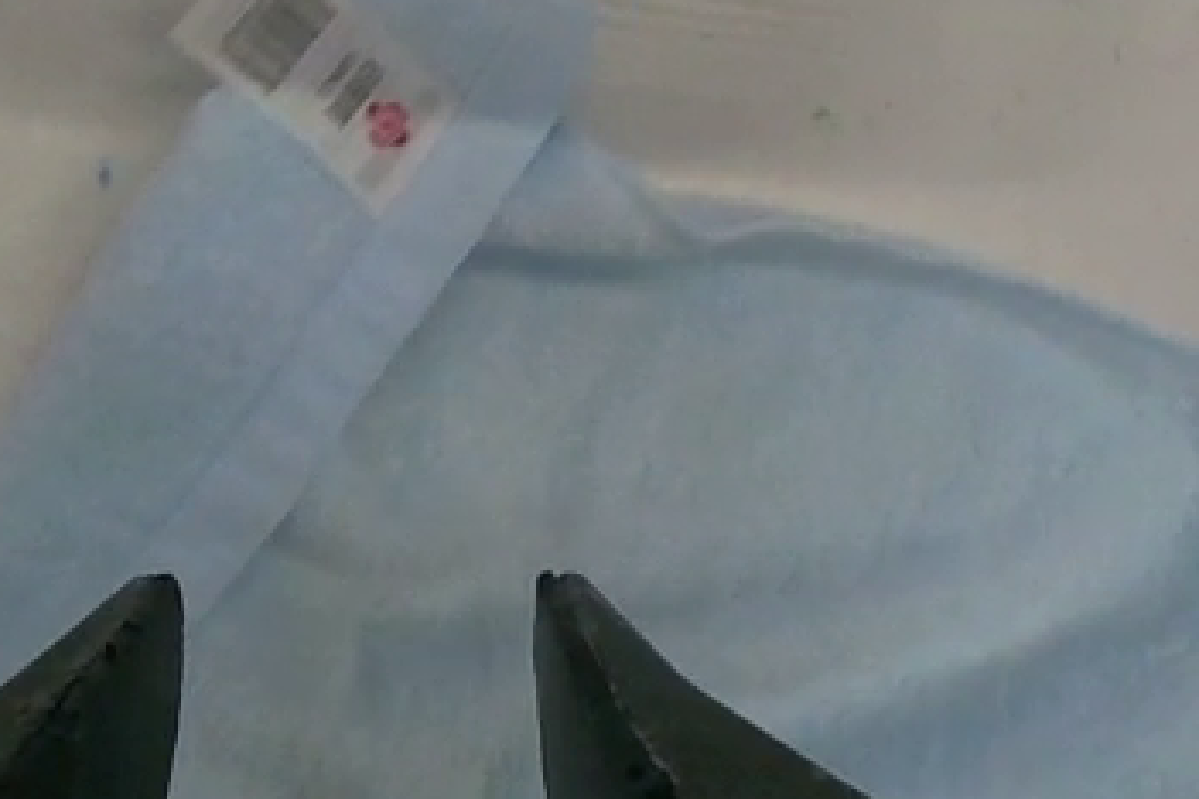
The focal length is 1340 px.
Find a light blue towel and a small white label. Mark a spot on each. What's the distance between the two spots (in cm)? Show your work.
Light blue towel: pixel (1091, 589), depth ≈ 31.2 cm
Small white label: pixel (271, 25), depth ≈ 26.3 cm
Difference across the image ≈ 22.2 cm
Depth difference = 31.2 - 26.3 = 4.9 cm
Total distance = √(difference across the image² + depth difference²) = √(22.2² + 4.9²) = 22.7 cm
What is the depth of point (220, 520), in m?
0.26
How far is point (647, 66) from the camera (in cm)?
28.6
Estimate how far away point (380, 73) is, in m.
0.27
